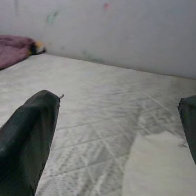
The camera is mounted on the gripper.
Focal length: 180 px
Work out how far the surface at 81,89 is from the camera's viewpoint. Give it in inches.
38.6 inches
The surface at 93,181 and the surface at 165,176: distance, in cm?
21.5 centimeters
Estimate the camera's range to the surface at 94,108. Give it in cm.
83.3 centimeters
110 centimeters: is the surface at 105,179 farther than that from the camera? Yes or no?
no
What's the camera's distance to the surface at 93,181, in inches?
20.5 inches
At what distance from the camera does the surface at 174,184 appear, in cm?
36.4 centimeters
